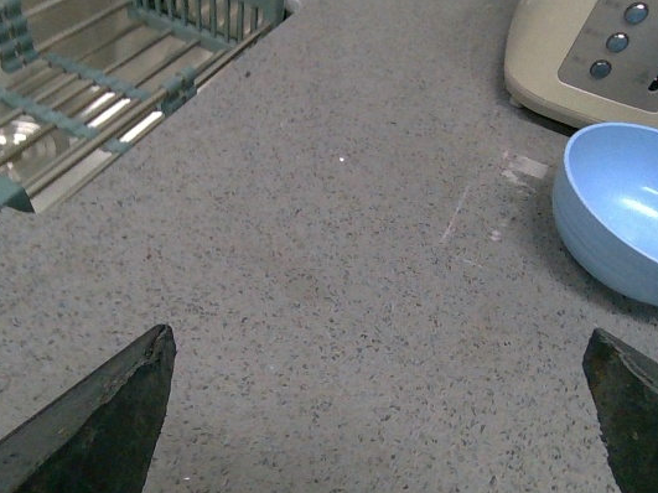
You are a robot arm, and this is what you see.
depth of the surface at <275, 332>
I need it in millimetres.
252
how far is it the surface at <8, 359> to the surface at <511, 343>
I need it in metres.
0.250
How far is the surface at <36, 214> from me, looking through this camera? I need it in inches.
11.0
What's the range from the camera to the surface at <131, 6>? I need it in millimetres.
577
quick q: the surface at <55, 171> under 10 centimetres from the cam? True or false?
false
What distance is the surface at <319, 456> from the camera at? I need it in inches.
8.5
